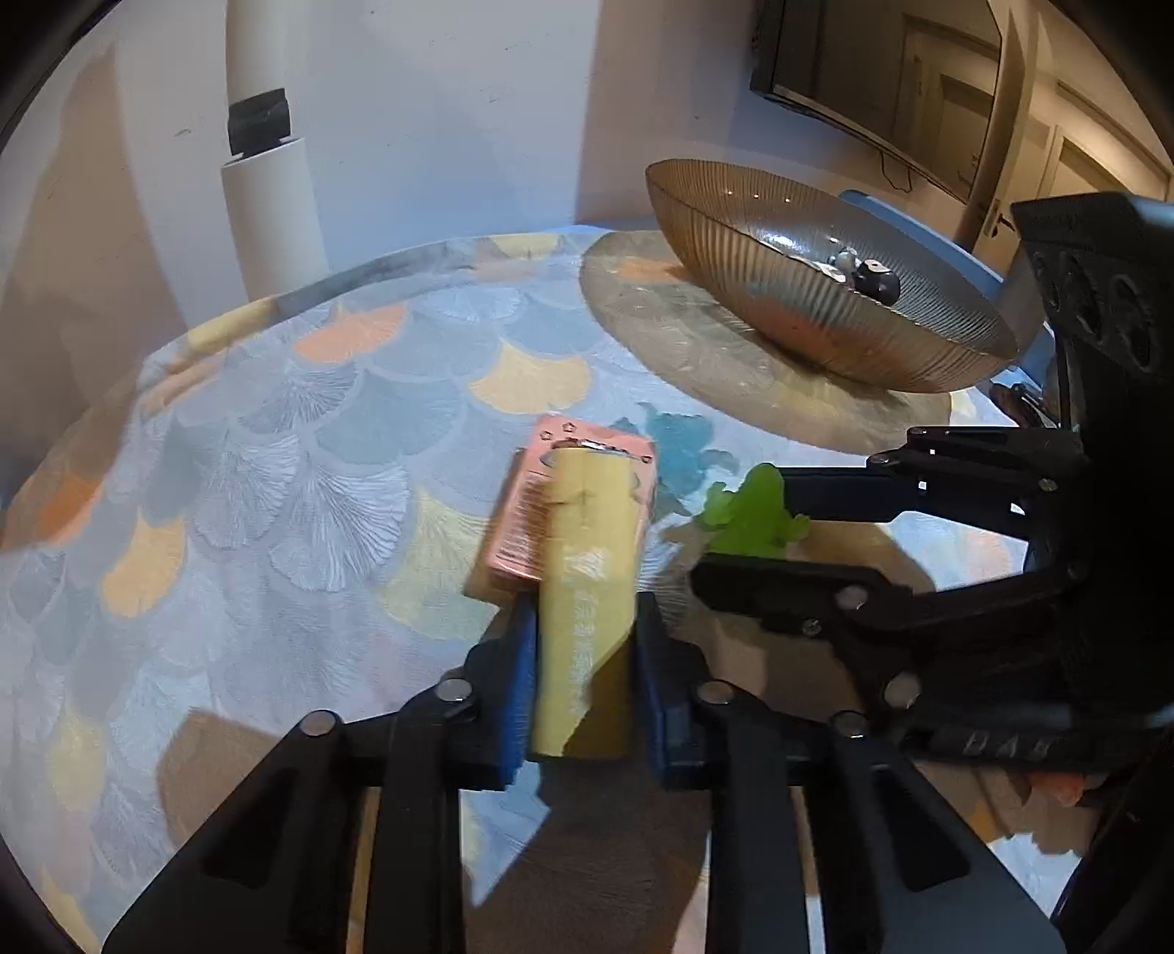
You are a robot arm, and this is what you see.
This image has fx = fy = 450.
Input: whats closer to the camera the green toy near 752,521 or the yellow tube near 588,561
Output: the yellow tube
